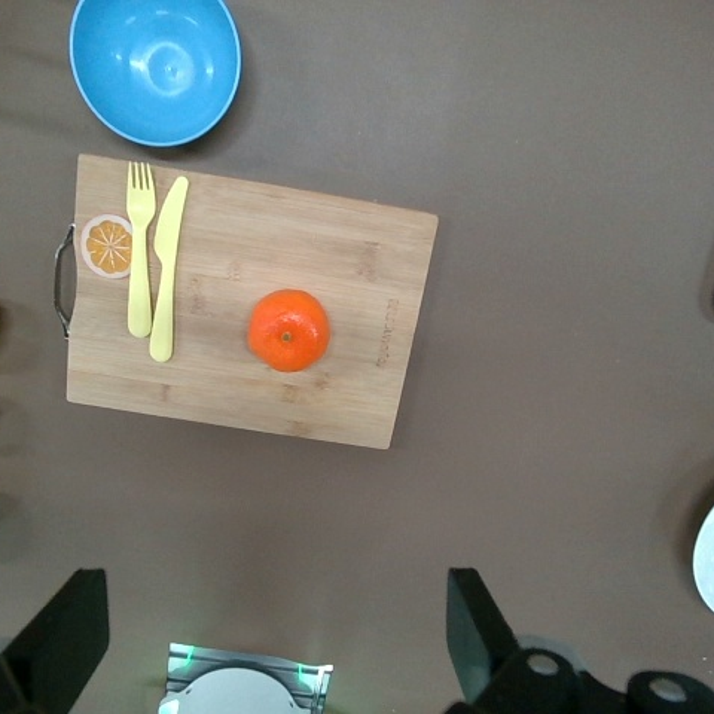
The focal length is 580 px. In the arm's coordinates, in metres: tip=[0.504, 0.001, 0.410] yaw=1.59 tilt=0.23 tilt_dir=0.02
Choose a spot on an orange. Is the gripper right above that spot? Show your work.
Orange: at (289, 327)
Spot straight below the gripper: (302, 308)
Offset right in the picture: about -0.011 m
Offset up in the picture: about -0.015 m
Picture right, in the arm's axes = (cos(yaw), sin(yaw)) = (cos(1.59), sin(1.59)) = (-0.019, 1.000)
Picture up, in the arm's axes = (-sin(yaw), cos(yaw)) = (-1.000, -0.019)
Move = offset right * picture right + offset up * picture up = -0.011 * (-0.019, 1.000) + (-0.015) * (-1.000, -0.019) = (0.015, -0.011) m
Goal = tip + move = (0.504, 0.001) + (0.015, -0.011) = (0.519, -0.010) m
Distance to move = sqrt(0.015^2 + (-0.011)^2) = 0.019 m
Lined up (within 0.02 m)? 0.019 < 0.02, so yes
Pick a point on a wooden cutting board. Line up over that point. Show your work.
Wooden cutting board: at (256, 238)
Spot straight below the gripper: (302, 308)
Offset right in the picture: about -0.042 m
Offset up in the picture: about 0.056 m
Picture right, in the arm's axes = (cos(yaw), sin(yaw)) = (cos(1.59), sin(1.59)) = (-0.019, 1.000)
Picture up, in the arm's axes = (-sin(yaw), cos(yaw)) = (-1.000, -0.019)
Move = offset right * picture right + offset up * picture up = -0.042 * (-0.019, 1.000) + 0.056 * (-1.000, -0.019) = (-0.055, -0.043) m
Goal = tip + move = (0.504, 0.001) + (-0.055, -0.043) = (0.449, -0.042) m
Distance to move = sqrt((-0.055)^2 + (-0.043)^2) = 0.070 m
Lined up before moving (within 0.02 m)? 0.070 >= 0.02, so no
